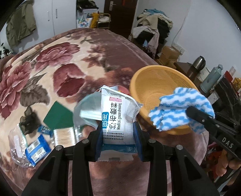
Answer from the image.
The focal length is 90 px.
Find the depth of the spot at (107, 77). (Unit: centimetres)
Around 40.0 centimetres.
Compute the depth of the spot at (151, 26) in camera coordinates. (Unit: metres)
Roughly 1.064 metres from the viewpoint.
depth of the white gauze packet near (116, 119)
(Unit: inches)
The white gauze packet near (116, 119) sits about 4.1 inches away.
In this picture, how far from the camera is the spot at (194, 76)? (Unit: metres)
Approximately 0.817 metres.
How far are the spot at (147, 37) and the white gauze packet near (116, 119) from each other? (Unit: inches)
Roughly 62.7 inches.
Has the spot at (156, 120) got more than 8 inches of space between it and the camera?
No
